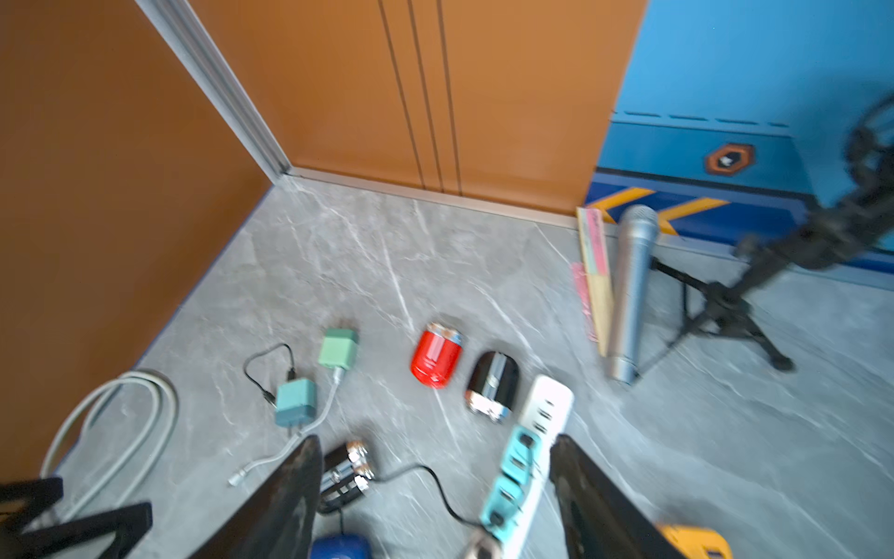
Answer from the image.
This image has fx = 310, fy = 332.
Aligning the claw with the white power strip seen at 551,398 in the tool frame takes 12 cm right and 18 cm down.
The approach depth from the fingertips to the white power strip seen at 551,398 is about 19 cm.
